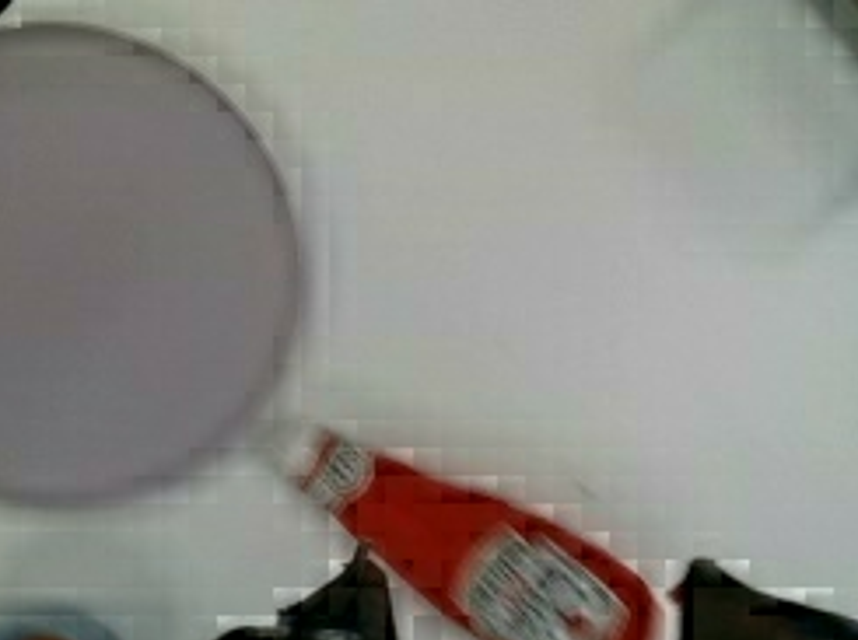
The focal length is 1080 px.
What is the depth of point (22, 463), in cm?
53.1
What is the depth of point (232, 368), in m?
0.535
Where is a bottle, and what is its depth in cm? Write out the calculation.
Location: (513, 575)
Edge pixels: (428, 597), (488, 494)
Span in the image = √((488 − 428)² + (597 − 494)²) = 119 px
Actual span ≈ 5.6 cm
Distance from the camera = focal length × actual span / span in the image = 1080 × 5.6 / 119 = 50.8 cm
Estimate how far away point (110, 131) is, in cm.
52.8
